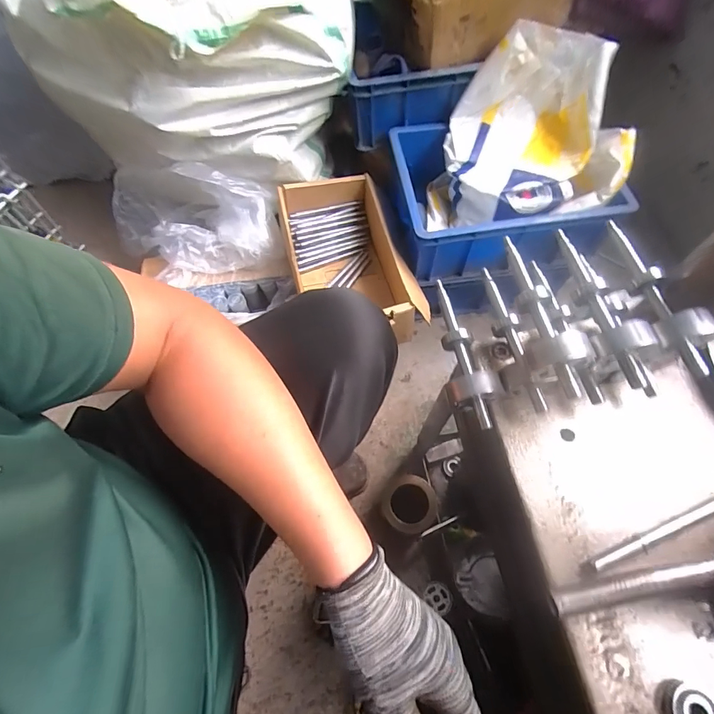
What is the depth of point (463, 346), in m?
0.384
